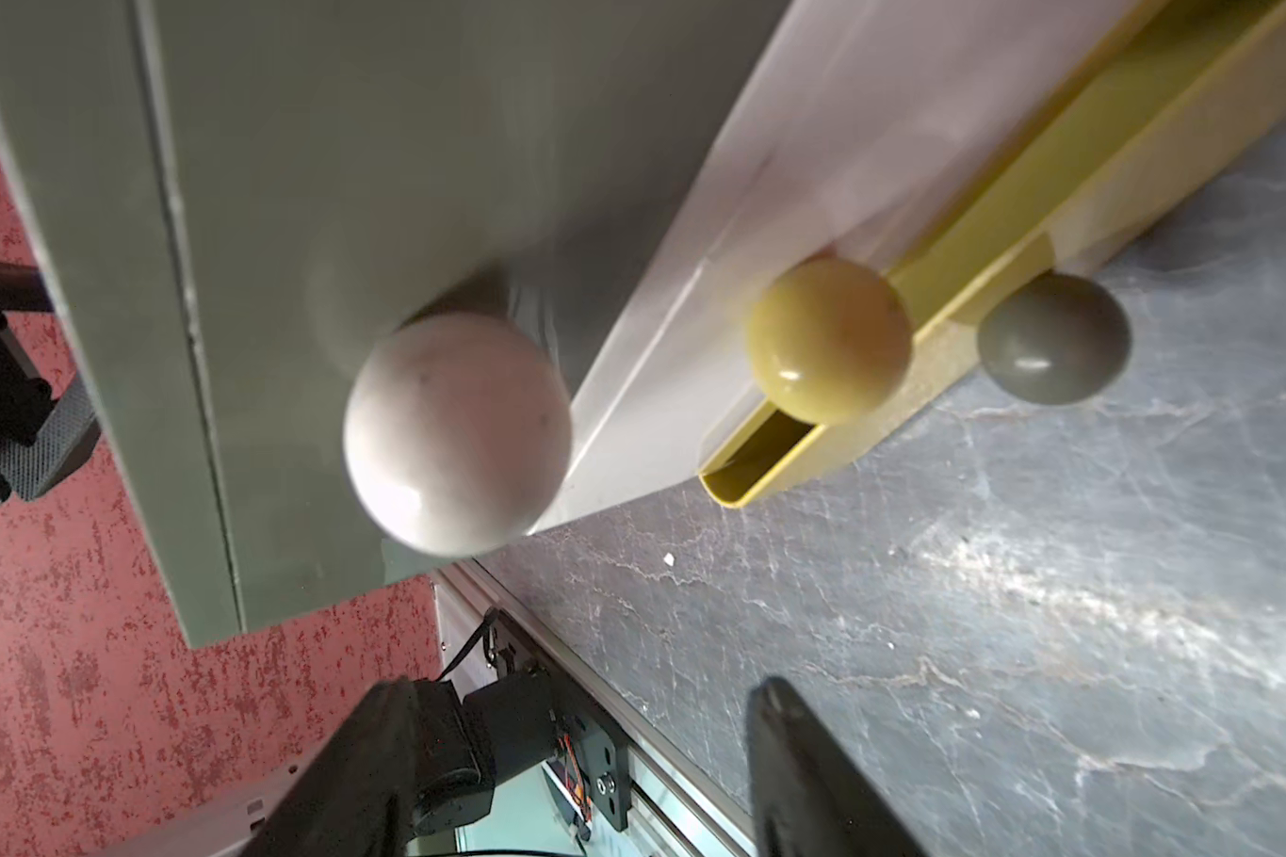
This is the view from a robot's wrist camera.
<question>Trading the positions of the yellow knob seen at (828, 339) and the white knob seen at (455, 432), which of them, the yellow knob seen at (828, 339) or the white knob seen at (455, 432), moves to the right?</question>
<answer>the white knob</answer>
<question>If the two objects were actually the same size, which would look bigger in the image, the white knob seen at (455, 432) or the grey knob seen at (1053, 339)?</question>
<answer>the white knob</answer>
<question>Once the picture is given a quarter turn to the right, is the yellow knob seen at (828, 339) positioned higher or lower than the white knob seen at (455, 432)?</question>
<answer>lower</answer>
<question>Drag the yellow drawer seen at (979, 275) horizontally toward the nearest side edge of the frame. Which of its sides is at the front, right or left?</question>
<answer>right</answer>
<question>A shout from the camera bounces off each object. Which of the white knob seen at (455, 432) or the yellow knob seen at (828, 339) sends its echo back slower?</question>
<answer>the yellow knob</answer>
